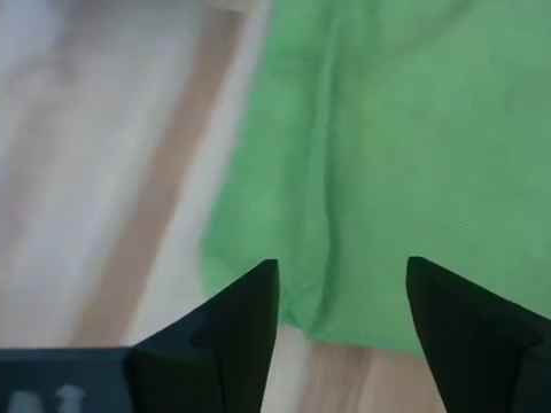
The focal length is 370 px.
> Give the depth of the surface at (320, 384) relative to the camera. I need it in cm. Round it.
18 centimeters
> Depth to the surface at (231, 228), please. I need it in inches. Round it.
8 inches
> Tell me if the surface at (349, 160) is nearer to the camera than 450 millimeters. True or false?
True
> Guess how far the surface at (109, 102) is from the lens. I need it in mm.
253 millimeters
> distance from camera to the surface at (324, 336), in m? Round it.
0.19 meters
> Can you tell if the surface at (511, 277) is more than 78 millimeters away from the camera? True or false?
True
